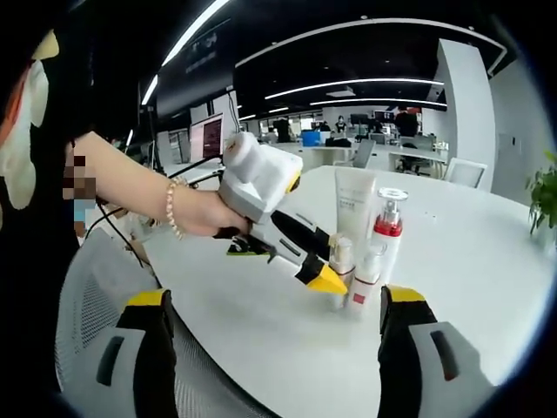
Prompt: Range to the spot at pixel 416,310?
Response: 6.1 cm.

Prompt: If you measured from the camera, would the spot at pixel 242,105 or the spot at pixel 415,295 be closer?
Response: The spot at pixel 415,295.

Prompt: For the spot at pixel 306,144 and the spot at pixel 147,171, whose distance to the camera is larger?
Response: The spot at pixel 306,144.

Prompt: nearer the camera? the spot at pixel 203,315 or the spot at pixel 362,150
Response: The spot at pixel 203,315.

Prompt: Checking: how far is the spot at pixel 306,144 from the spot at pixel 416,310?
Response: 307.6 cm.

